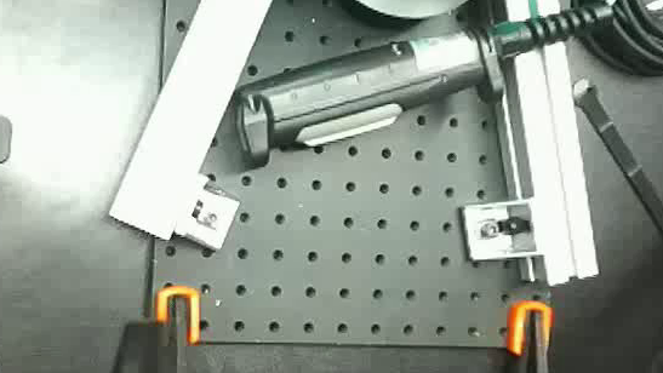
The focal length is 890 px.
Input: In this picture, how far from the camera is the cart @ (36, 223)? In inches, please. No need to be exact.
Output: Approx. 24 inches.
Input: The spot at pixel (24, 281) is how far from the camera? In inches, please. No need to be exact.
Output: Approx. 24 inches.
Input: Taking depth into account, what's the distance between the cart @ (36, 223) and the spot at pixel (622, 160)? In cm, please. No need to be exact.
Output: Approx. 45 centimeters.
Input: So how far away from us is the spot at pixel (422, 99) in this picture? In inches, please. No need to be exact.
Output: Approx. 25 inches.
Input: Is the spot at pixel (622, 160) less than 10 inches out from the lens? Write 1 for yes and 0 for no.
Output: 0
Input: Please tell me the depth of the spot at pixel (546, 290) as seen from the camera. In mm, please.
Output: Approx. 706 millimeters.
